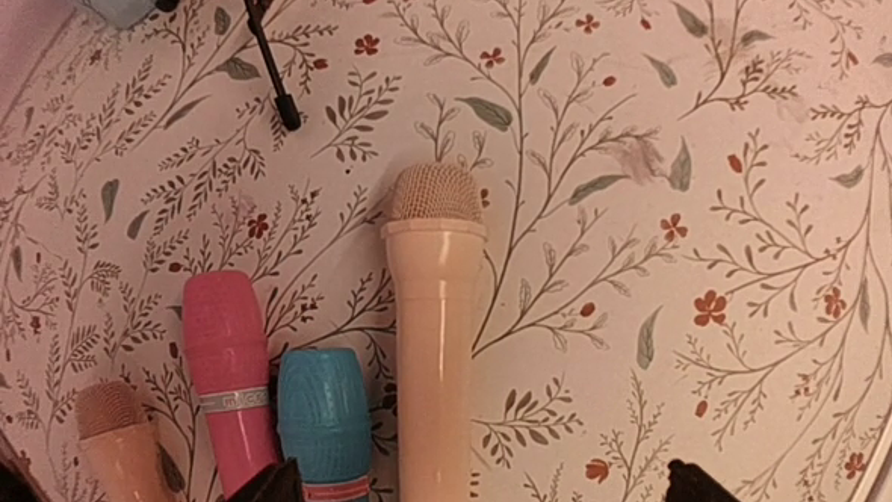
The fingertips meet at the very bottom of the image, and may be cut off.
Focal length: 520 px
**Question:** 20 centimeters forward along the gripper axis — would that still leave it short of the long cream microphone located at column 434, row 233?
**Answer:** No.

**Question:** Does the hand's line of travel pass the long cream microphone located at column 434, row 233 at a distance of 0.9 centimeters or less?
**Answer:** No.

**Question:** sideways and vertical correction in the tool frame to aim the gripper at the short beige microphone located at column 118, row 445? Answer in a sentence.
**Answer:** Aligning the claw with the short beige microphone located at column 118, row 445 in gripper coordinates takes 19.4 centimeters to the left and 10.7 centimeters down.

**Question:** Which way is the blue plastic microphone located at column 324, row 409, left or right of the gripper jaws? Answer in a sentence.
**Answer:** I'd say left.

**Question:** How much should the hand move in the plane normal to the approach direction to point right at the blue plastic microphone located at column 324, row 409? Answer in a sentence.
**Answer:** Move 6.8 centimeters to the left and 7.2 centimeters down.

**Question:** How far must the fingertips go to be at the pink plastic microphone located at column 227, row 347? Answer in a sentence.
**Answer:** I estimate 17.7 centimeters.

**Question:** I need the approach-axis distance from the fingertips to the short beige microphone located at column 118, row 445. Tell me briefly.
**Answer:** 8.2 centimeters more.

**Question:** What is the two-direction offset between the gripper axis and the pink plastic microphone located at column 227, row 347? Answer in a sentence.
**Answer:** The sideways and vertical offset from the gripper's axis to the pink plastic microphone located at column 227, row 347 is 12.1 centimeters to the left and 5.7 centimeters down.

